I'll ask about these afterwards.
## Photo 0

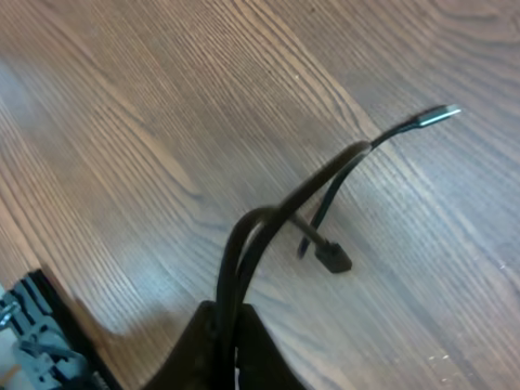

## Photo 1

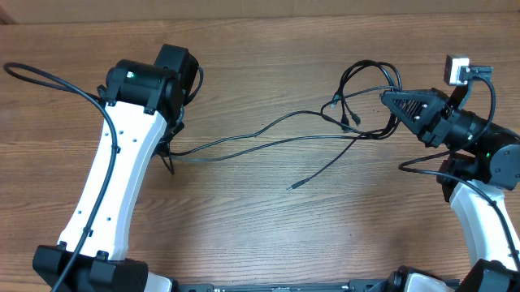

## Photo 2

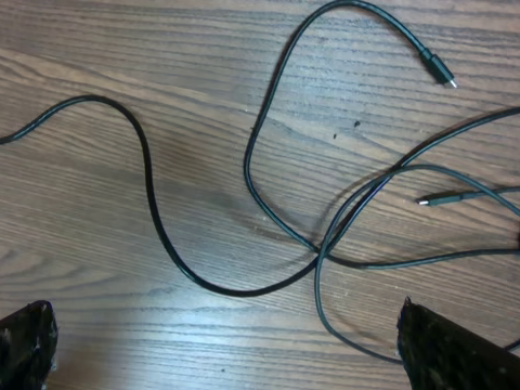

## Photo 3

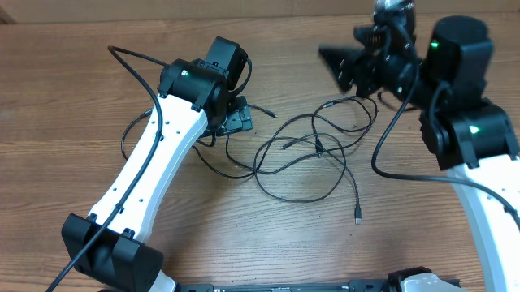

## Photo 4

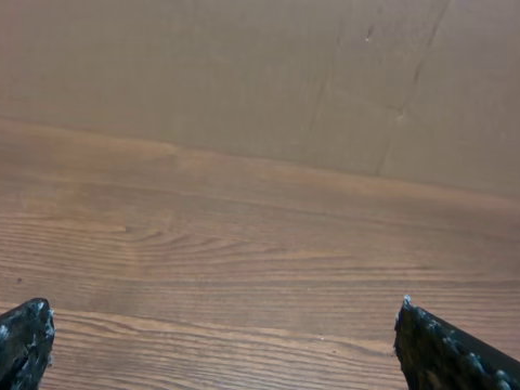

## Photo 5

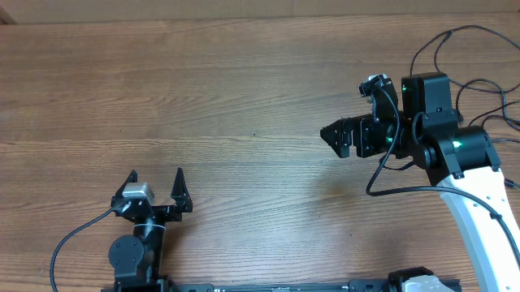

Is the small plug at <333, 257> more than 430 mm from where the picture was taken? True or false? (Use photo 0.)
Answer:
False
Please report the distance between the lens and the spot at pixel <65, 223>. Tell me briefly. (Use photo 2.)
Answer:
The spot at pixel <65, 223> sits 283 mm from the camera.
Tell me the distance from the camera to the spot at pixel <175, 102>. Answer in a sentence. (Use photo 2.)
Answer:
Looking through the camera, the spot at pixel <175, 102> is about 267 mm away.
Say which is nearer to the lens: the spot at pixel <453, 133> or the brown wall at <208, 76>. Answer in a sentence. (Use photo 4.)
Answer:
Comparing how far the spot at pixel <453, 133> and the brown wall at <208, 76> are from the camera, the nearer is the brown wall at <208, 76>.
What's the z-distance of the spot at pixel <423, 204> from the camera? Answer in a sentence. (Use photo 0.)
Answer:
The z-distance from the camera to the spot at pixel <423, 204> is 307 mm.
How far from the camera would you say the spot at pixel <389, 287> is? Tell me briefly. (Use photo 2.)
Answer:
The depth of the spot at pixel <389, 287> is 312 mm.
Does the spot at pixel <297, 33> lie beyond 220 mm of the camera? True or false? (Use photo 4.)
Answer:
True
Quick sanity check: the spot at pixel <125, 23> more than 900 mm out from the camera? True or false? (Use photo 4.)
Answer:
False
